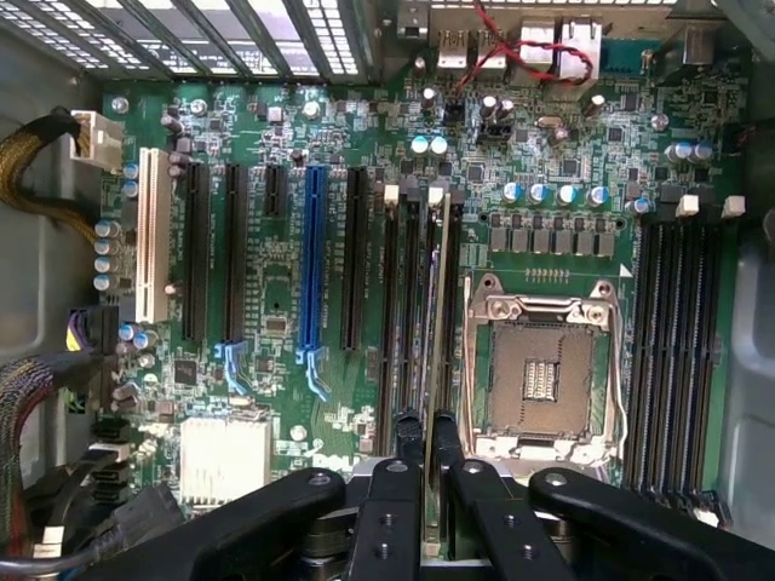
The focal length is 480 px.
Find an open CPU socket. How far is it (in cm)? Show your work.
Location: (539, 375)
Edge pixels: (541, 461), (548, 296)
Size in pixels = √((548 − 541)² + (461 − 296)²) = 165 px
Actual size ≈ 8.1 cm
Depth = focal length × actual size / size in pixels = 480 × 8.1 / 165 = 23.6 cm
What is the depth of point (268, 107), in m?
0.239
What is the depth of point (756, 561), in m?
0.074
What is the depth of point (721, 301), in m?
0.230
